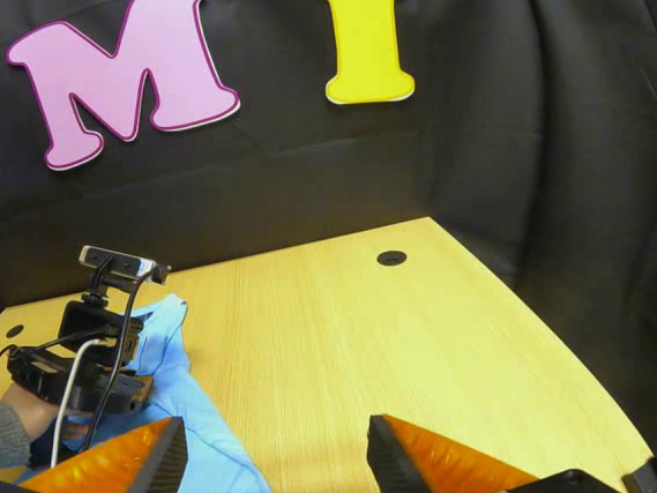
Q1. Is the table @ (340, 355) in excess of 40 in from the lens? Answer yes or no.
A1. No.

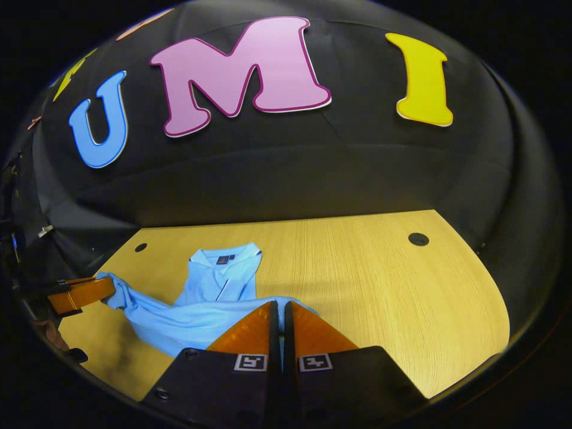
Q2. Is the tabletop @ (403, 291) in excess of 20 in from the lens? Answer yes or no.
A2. No.

